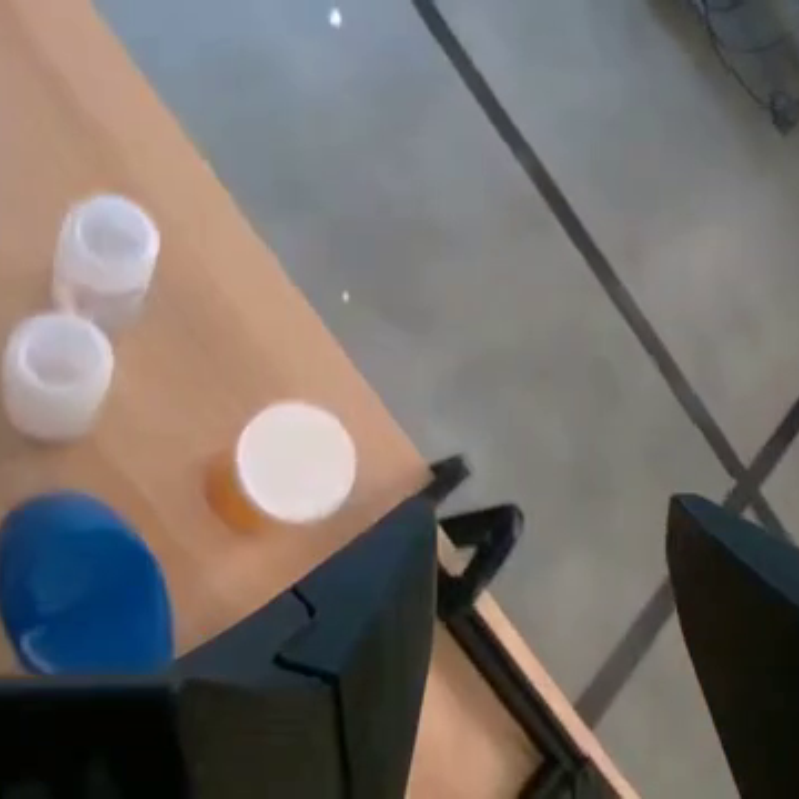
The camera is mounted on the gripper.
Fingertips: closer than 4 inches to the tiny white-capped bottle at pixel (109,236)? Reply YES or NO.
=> NO.
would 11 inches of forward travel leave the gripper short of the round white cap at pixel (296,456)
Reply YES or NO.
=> NO.
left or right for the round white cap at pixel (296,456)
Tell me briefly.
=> I'm going with left.
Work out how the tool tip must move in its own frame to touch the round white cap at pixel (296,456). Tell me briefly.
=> Move 3.3 inches left, 2.3 inches down and 5.7 inches forward.
